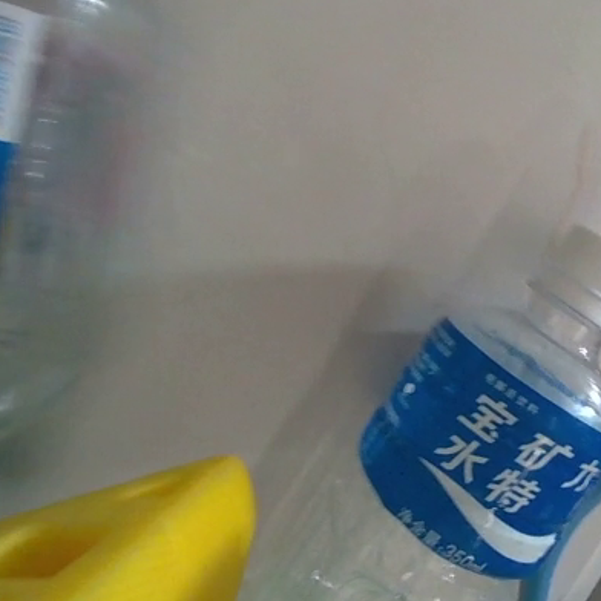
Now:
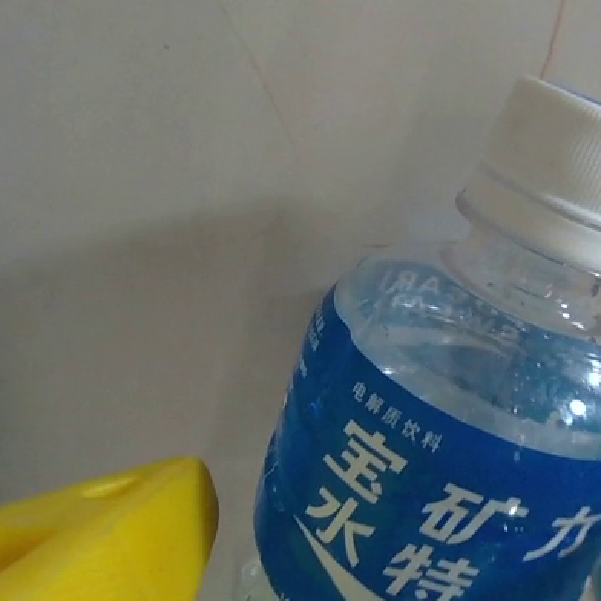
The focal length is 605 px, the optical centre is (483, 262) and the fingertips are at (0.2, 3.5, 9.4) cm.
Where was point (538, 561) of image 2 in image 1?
[566, 490]
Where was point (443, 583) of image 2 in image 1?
[520, 495]
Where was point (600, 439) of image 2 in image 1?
out of view
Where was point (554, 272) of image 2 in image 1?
[582, 329]
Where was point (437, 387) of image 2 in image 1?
[535, 380]
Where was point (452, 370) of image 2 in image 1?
[541, 373]
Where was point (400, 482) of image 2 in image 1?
[510, 431]
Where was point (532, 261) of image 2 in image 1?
[572, 322]
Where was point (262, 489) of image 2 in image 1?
[381, 446]
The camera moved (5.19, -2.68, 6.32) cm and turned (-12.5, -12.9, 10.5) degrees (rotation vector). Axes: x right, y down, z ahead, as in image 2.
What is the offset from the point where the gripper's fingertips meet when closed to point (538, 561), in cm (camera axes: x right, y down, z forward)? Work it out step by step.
Same point in image 1: (566, 490)
Lens distortion: small
With the camera's turn undone = (566, 490) rotated by (12.5, 12.9, -10.5) degrees = (732, 327)
Shift in y = 327 - 561 = -234 px
Pixels from centre = 327 - 262 = 65 px
Depth = (focal length · move down - pixels from centre · move ahead) / shift = (605 · (-2.68) - 65 · 6.32) / (-234) = (-1621.4 - 410.8) / (-234) = -2032.2 / (-234) = 8.7 cm
Right of the camera = (x - centre x) · depth / focal length = (538 - 483) · 8.7 / 605 = 0.8 cm
Down from the camera = (y - centre y) · depth / focal length = (561 - 262) · 8.7 / 605 = 4.3 cm
From the fingertips = (right, down, depth) - fingertips = (0.8, 4.3, 8.7) - (0.2, 3.5, 9.4) = (0.6, 0.8, -0.7) cm
Between the fingers? yes
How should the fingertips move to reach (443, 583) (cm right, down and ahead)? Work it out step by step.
Same point in image 1: (520, 495)
Lens distortion: small
With the camera's turn undone = (520, 495) rotated by (12.5, 12.9, -10.5) degrees = (685, 338)
Shift in y = 338 - 583 = -245 px
Pixels from centre = 338 - 262 = 76 px
Depth = (focal length · move down - pixels from centre · move ahead) / shift = (605 · (-2.68) - 76 · 6.32) / (-245) = (-1621.4 - 480.32) / (-245) = -2101.72 / (-245) = 8.6 cm
Right of the camera = (x - centre x) · depth / focal length = (443 - 483) · 8.6 / 605 = -0.6 cm
Down from the camera = (y - centre y) · depth / focal length = (583 - 262) · 8.6 / 605 = 4.6 cm
From the fingertips = (right, down, depth) - fingertips = (-0.6, 4.6, 8.6) - (0.2, 3.5, 9.4) = (-0.8, 1.1, -0.8) cm
Between the fingers? yes
